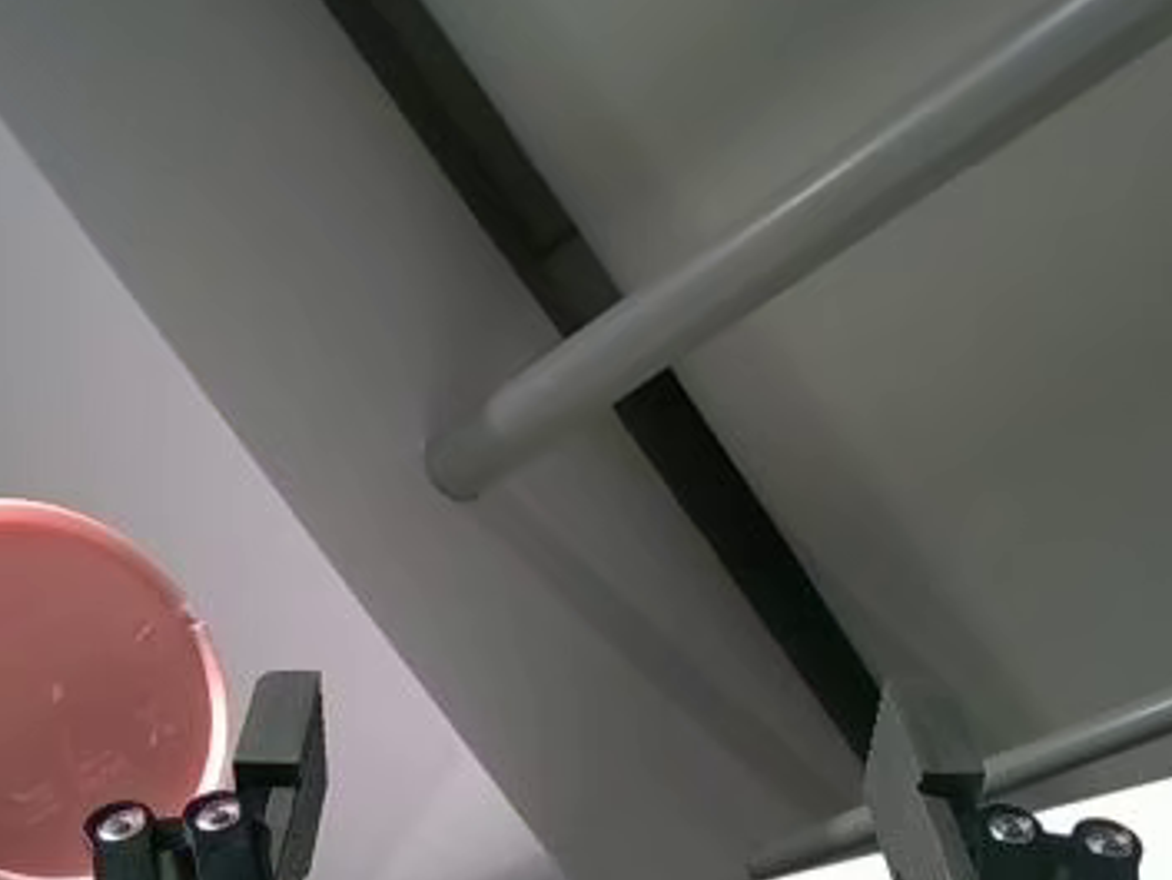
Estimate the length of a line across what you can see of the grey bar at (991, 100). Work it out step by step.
True size ≈ 4.3 cm
Endpoints: (967, 64), (1015, 136)
Apparent size = √((1015 − 967)² + (136 − 64)²) = 87 px
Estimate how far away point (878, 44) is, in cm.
83.1
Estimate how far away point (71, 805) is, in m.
0.17
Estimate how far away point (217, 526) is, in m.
0.75
